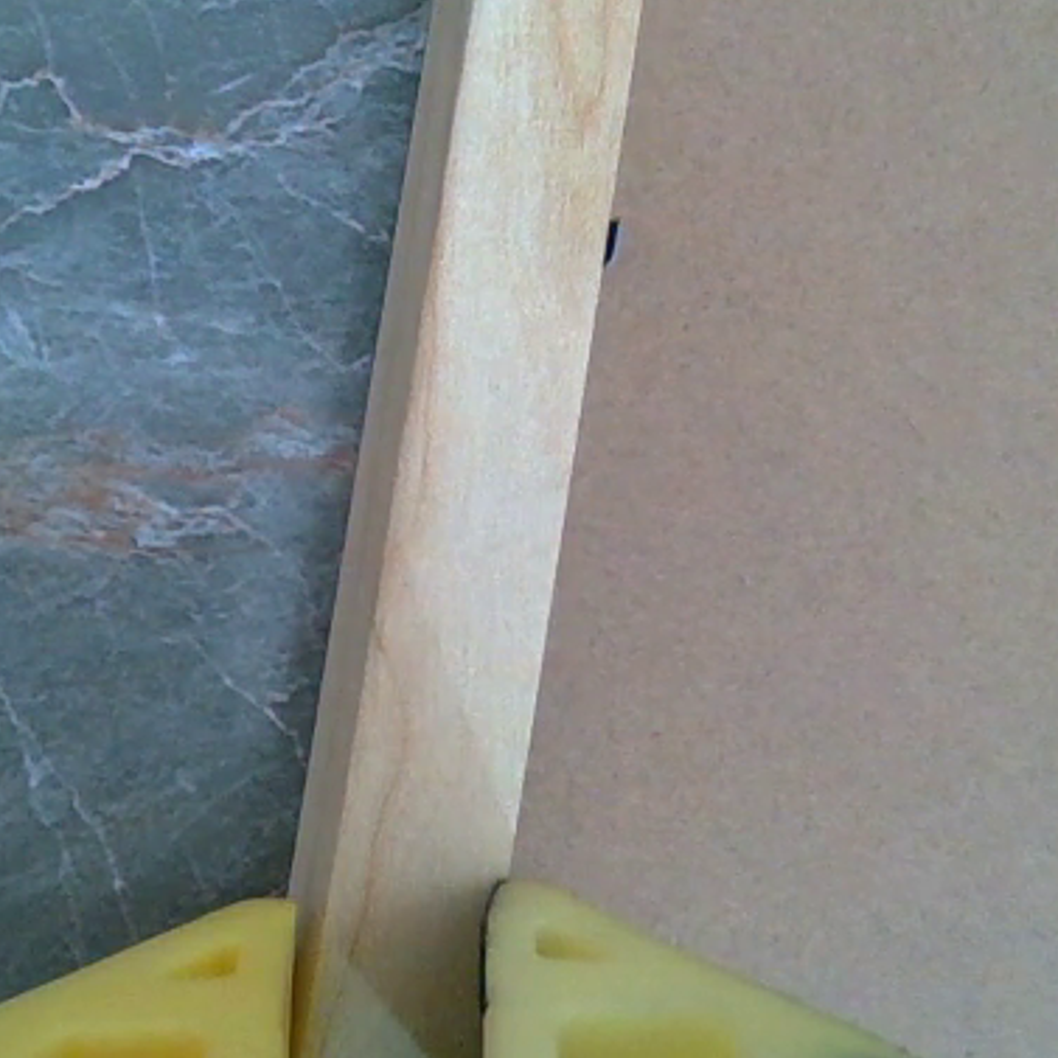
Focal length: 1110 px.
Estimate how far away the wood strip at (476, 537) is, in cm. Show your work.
Actual span ≈ 1.8 cm
Endpoints: (352, 518), (557, 551)
Span in pixels = sqrt((557 - 352)^2 + (551 - 518)^2) = 208 px
Depth = focal length * actual span / span in pixels = 1110 * 1.8 / 208 = 9.6 cm
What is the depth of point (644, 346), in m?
0.111
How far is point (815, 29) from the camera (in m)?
0.117
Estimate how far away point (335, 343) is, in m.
0.102
